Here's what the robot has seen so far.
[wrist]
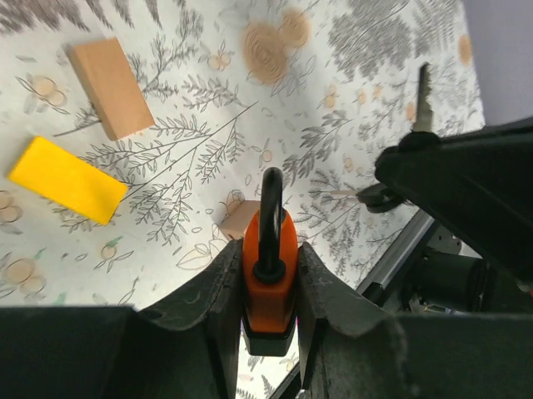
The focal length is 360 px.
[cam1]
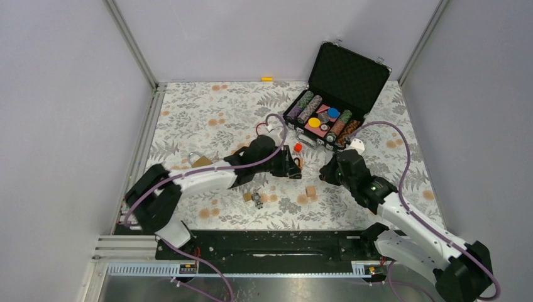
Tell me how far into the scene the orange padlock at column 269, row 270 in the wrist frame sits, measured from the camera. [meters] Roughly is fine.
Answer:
0.12 m
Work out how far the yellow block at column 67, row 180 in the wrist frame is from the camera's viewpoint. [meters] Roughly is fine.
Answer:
0.18 m
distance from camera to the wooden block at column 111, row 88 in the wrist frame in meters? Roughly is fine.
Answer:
0.19 m
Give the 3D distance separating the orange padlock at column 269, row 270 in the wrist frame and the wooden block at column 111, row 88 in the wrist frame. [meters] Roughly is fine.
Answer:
0.14 m
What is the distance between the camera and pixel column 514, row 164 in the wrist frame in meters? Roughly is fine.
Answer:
0.14 m
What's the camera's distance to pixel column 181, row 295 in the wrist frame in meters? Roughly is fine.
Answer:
0.09 m
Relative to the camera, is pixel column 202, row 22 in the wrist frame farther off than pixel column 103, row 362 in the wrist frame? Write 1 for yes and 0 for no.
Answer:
1
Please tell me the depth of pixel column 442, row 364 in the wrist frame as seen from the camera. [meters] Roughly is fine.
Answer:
0.03 m
